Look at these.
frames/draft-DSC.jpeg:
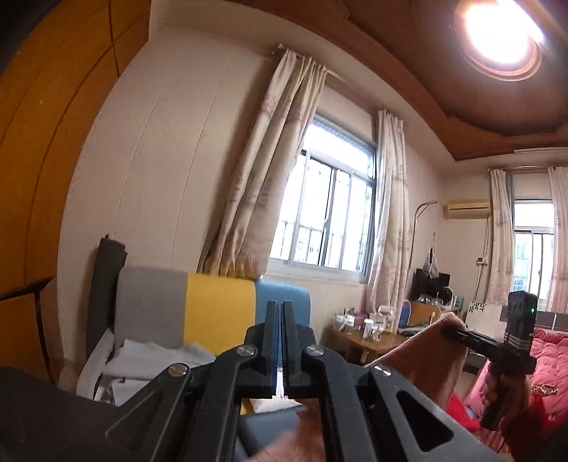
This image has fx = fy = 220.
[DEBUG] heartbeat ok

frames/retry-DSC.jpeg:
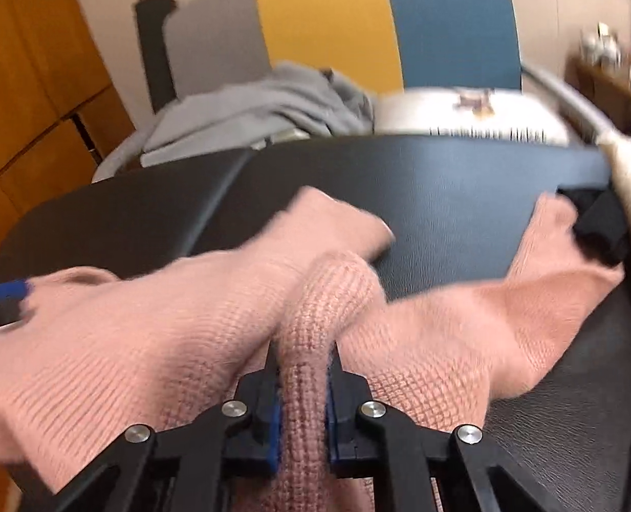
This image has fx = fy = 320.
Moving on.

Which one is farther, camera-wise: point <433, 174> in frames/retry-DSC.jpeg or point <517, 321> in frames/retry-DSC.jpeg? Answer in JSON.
{"value": "point <433, 174> in frames/retry-DSC.jpeg"}
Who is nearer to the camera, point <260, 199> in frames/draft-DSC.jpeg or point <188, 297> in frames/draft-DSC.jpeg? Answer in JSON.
{"value": "point <188, 297> in frames/draft-DSC.jpeg"}
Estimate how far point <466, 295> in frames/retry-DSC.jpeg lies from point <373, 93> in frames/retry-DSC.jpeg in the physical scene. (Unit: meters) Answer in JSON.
{"value_m": 0.79}
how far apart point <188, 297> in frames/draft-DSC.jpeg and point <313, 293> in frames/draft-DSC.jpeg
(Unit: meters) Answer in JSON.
{"value_m": 1.01}
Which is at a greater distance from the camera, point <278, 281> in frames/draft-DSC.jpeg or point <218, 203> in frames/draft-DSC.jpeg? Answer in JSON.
{"value": "point <278, 281> in frames/draft-DSC.jpeg"}
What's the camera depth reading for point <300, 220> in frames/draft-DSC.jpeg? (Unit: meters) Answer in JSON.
{"value_m": 1.71}
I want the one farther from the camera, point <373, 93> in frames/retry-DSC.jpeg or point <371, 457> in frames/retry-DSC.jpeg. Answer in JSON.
{"value": "point <373, 93> in frames/retry-DSC.jpeg"}
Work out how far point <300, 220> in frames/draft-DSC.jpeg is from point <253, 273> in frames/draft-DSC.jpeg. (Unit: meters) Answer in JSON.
{"value_m": 0.64}
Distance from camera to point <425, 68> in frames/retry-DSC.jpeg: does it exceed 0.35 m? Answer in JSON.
{"value": true}
